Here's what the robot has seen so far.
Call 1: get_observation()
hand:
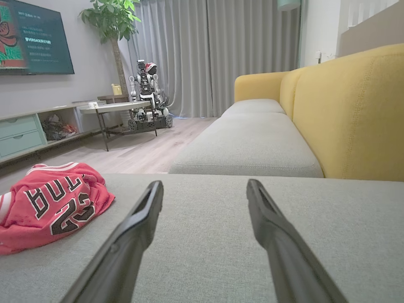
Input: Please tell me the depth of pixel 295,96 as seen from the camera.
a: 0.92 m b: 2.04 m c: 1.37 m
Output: c: 1.37 m
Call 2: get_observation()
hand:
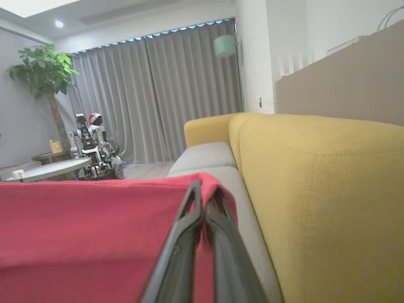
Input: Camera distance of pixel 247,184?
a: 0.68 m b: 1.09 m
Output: b: 1.09 m
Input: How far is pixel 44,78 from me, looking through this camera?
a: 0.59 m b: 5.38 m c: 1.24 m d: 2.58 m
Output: d: 2.58 m
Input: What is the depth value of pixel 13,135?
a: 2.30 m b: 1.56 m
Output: a: 2.30 m
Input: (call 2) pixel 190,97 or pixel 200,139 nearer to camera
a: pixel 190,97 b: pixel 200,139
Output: b: pixel 200,139
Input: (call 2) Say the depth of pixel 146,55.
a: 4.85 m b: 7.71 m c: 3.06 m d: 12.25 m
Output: c: 3.06 m
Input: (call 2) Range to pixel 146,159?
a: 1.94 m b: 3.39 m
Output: b: 3.39 m
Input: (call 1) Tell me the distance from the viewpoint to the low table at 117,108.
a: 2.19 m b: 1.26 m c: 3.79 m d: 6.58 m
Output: a: 2.19 m
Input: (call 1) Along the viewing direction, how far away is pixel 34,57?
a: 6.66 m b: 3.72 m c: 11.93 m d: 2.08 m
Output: d: 2.08 m
